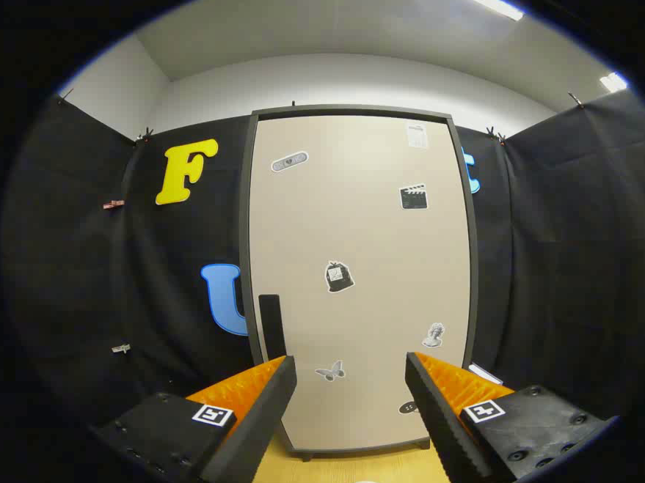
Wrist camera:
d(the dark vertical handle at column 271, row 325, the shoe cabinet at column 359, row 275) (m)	0.164
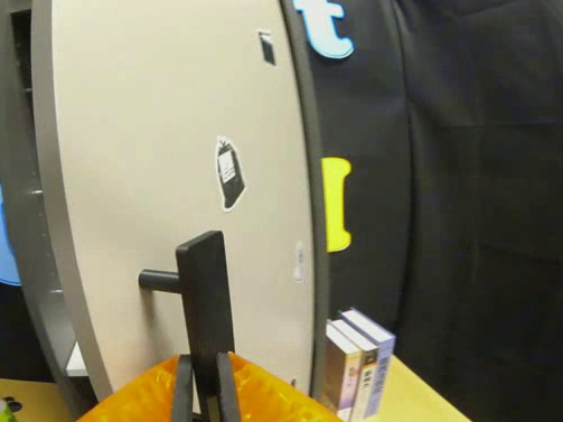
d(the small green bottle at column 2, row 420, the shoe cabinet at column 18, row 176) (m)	0.546
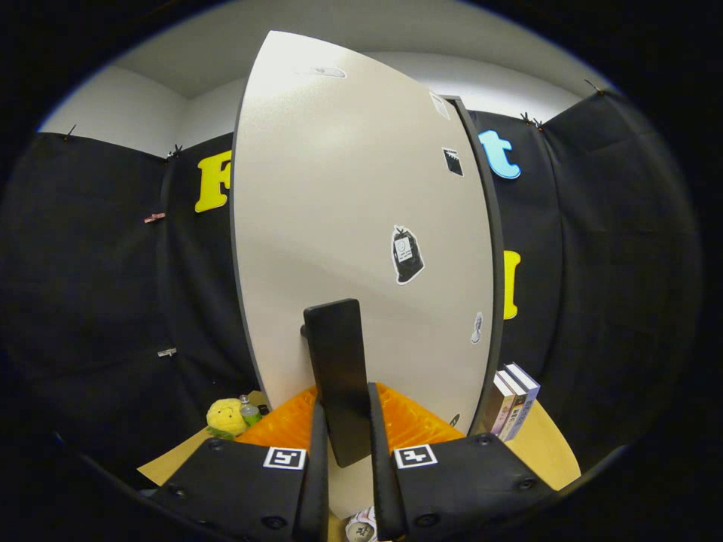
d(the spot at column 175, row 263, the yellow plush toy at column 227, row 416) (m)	0.742
